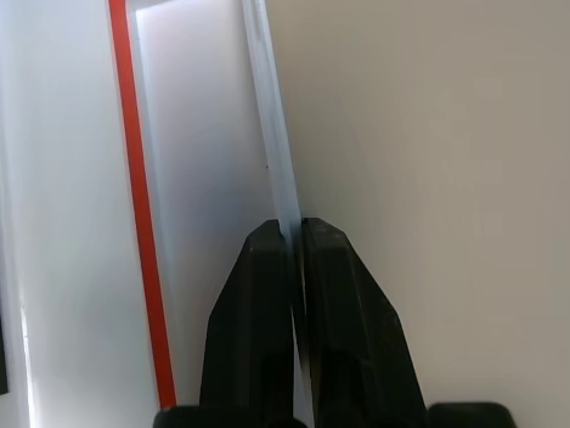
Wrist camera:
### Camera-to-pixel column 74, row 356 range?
Roughly 12.2 cm

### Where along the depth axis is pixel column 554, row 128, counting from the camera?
Roughly 12.2 cm

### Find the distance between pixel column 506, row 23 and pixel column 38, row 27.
Roughly 12.8 cm

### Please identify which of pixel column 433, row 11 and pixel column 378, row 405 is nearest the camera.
Pixel column 378, row 405

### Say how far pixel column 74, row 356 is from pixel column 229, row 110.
Roughly 7.7 cm

